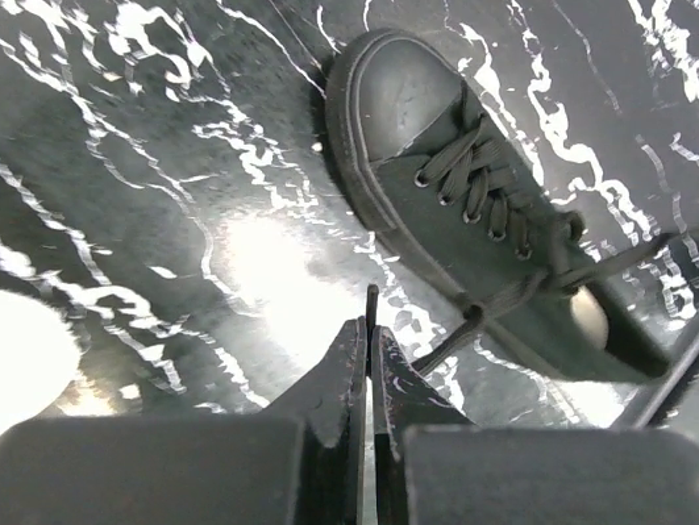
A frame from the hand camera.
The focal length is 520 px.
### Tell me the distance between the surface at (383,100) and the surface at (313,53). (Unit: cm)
About 5.6 cm apart.

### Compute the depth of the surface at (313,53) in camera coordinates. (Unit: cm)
Depth: 27.7 cm.

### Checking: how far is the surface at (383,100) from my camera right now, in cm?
Somewhere near 24.9 cm.

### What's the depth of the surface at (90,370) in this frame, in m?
I'd estimate 0.244 m.

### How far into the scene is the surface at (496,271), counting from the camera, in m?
I'd estimate 0.275 m.

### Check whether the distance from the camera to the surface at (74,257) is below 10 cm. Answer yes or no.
No.

